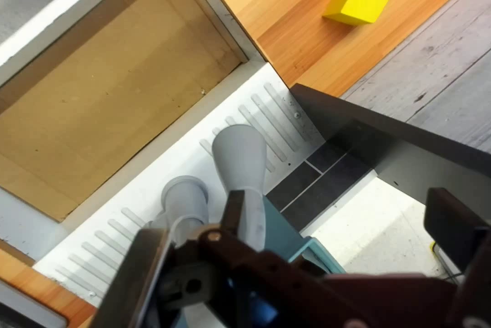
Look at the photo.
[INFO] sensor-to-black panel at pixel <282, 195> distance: 36.1 centimeters.
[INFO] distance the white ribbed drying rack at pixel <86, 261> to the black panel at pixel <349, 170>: 29.2 centimeters.
